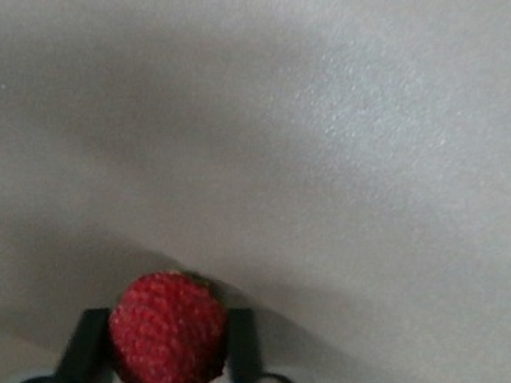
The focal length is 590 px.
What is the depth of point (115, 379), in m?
0.16
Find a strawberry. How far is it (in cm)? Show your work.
Pixel: (168, 321)
Edges: (111, 338), (226, 338)
Size in the image = 226 - 111 = 115 px
Actual size ≈ 2.8 cm
Distance from the camera = focal length × actual size / size in the image = 590 × 2.8 / 115 = 14.4 cm
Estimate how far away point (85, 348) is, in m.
0.14
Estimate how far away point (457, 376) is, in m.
0.16
